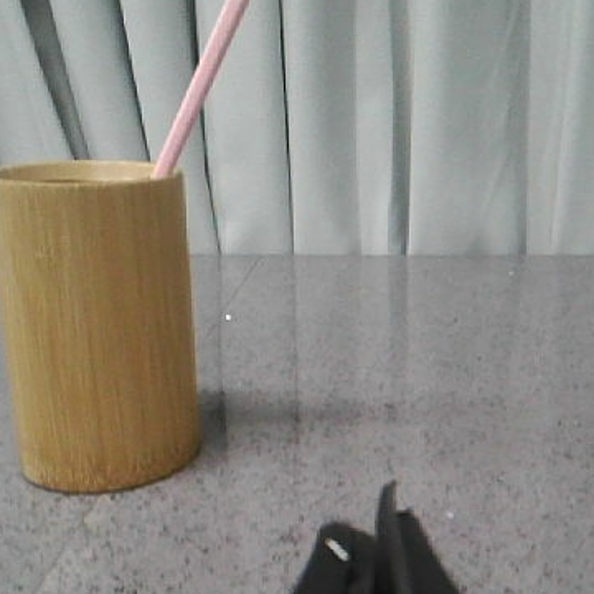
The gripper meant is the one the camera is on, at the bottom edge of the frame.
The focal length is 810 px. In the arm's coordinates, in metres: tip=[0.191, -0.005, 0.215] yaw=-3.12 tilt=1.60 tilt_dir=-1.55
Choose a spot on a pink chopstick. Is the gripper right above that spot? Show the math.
Pink chopstick: pixel (205, 80)
Going straight down, the gripper lands: below the picture
Gap right in the picture ≈ -0.062 m
Gap up in the picture ≈ 0.246 m
Picture right, in the arm's axes = (cos(yaw), sin(yaw)) = (cos(-3.12), sin(-3.12)) = (-1.000, -0.022)
Picture up, in the arm's axes = (-sin(yaw), cos(yaw)) = (0.022, -1.000)
Move = gap right × picture right + gap up × picture up = -0.062 × (-1.000, -0.022) + 0.246 × (0.022, -1.000) = (0.067, -0.245) m
New position = tip + move = (0.191, -0.005) + (0.067, -0.245) = (0.258, -0.250) m
Distance to move = √(0.067² + (-0.245)²) = 0.254 m
Lined up (within 0.02 m)? 0.254 ≥ 0.02, so no
